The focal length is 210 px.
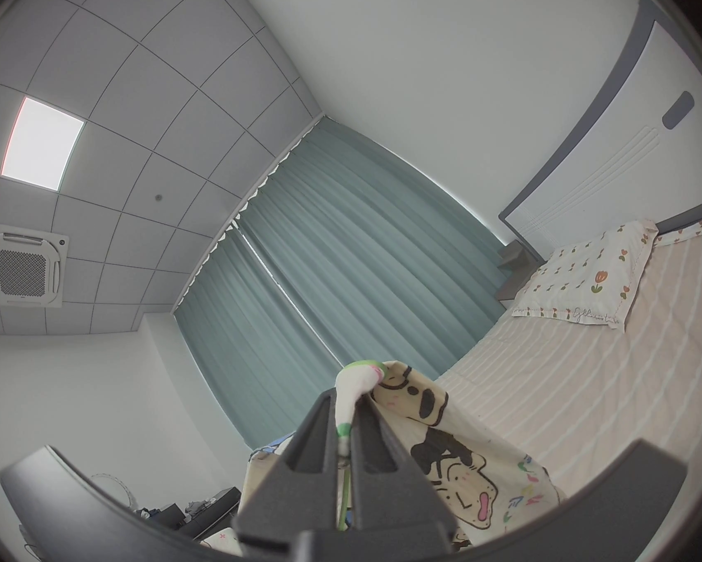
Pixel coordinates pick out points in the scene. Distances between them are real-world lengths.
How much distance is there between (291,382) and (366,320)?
3.179 ft

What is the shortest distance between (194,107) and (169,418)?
3.267 meters

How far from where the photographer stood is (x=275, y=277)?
2.014 metres

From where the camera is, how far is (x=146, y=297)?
6.512 ft

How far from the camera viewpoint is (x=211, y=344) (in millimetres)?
2232

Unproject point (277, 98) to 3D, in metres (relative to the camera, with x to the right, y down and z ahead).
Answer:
(-0.662, -1.698, 1.532)

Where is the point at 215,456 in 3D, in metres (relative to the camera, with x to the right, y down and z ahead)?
(-1.405, 1.864, 1.597)

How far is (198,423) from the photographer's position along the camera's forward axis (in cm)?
174.3

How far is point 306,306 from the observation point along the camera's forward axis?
189.9 centimetres

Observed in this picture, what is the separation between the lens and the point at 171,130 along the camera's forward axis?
43.34 inches

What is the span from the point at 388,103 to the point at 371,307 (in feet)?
4.909

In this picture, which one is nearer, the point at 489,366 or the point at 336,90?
the point at 489,366

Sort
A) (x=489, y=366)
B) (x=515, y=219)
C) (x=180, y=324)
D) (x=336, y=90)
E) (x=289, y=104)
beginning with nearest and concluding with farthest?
(x=489, y=366) → (x=515, y=219) → (x=336, y=90) → (x=289, y=104) → (x=180, y=324)

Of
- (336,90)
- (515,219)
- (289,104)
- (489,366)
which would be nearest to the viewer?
(489,366)

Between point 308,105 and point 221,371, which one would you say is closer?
point 308,105

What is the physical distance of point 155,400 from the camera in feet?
6.104

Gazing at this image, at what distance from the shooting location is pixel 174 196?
5.003ft

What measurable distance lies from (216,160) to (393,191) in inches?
65.38

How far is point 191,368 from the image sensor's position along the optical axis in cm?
216.2

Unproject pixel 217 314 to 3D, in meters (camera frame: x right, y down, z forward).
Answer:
(-1.570, 0.404, 2.233)

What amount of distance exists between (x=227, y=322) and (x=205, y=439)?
134.9cm

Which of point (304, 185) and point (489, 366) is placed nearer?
point (489, 366)

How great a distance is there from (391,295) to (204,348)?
91.68 inches
